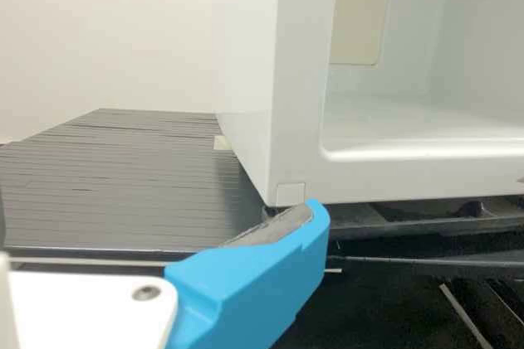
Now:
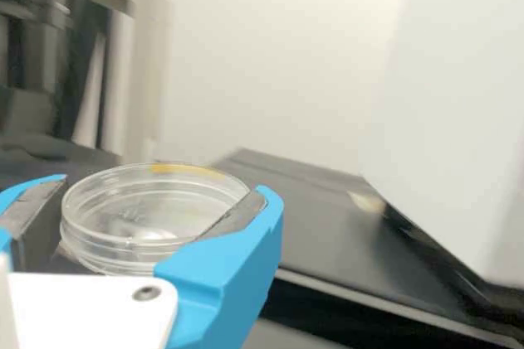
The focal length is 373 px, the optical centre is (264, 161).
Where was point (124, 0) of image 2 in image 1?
out of view
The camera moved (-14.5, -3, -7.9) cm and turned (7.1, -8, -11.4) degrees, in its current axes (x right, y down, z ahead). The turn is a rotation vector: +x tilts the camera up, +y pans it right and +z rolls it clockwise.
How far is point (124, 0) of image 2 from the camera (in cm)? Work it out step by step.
In image 1: out of view, so can't triangulate
Depth by eye ≈ 34.4 cm
